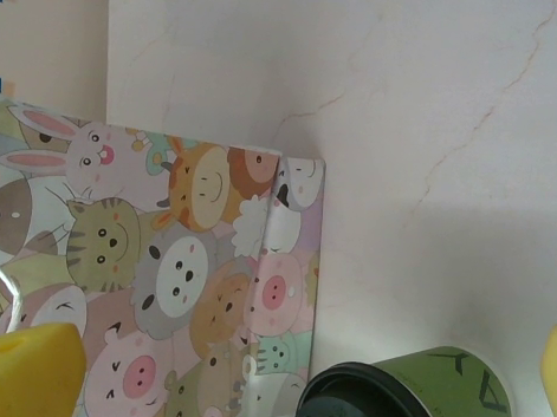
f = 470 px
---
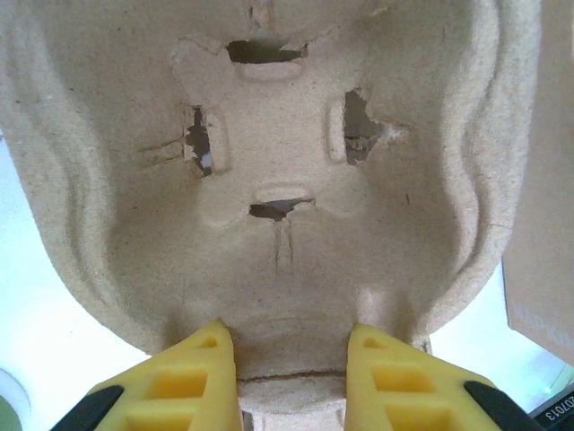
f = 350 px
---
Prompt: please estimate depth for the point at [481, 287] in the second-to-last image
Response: About 284 millimetres

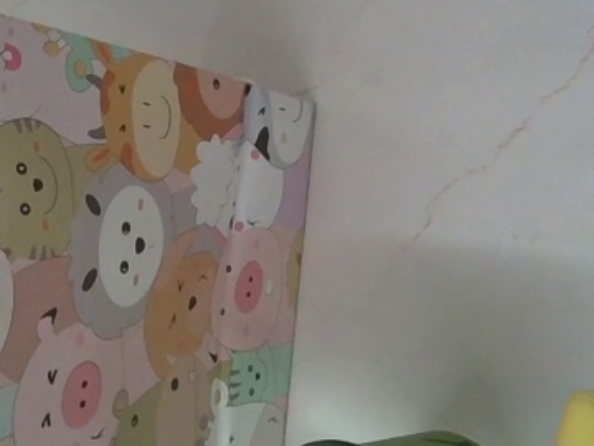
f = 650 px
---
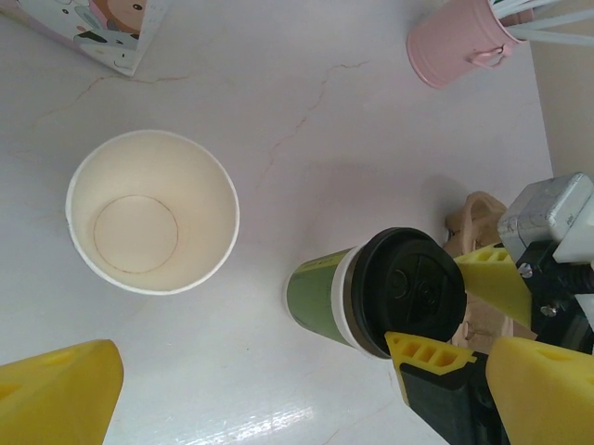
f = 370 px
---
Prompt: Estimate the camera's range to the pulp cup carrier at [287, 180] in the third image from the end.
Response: About 120 millimetres

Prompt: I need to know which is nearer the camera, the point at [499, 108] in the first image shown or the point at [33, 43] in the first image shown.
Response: The point at [499, 108] in the first image shown

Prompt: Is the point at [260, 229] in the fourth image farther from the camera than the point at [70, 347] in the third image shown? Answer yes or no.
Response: Yes

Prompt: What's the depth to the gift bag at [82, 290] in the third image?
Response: About 256 millimetres

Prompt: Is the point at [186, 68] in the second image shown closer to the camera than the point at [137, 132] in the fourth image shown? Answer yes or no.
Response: Yes

